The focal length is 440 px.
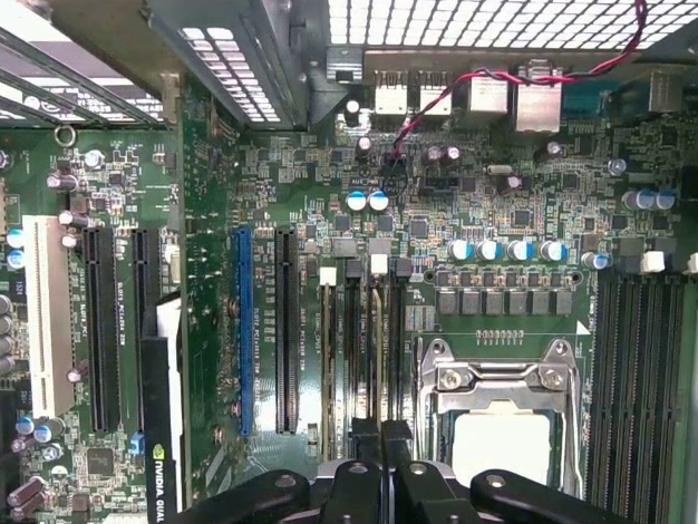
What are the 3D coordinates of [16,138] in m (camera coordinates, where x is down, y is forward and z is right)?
(-0.053, 0.190, -0.144)

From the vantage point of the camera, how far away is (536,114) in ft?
0.537

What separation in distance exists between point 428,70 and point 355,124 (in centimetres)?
3.7

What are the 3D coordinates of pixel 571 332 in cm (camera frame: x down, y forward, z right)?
(3.2, 19.9, 10.1)

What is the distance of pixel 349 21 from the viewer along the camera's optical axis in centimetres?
13.7

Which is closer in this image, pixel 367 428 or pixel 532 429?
pixel 367 428

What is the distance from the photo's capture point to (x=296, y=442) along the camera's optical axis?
0.659ft

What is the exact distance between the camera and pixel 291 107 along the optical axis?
16.2 cm

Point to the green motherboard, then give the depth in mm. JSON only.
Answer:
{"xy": [464, 207], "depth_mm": 195}

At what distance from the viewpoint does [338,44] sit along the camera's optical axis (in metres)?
0.153

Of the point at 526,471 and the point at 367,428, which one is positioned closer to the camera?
the point at 367,428

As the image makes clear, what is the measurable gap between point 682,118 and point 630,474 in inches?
6.44

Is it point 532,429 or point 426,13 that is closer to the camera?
point 426,13

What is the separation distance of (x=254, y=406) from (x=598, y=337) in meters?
0.160

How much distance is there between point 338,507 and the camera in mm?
81

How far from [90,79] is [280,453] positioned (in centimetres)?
16.5

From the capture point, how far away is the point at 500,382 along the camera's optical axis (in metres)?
0.195

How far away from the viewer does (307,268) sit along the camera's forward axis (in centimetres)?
19.6
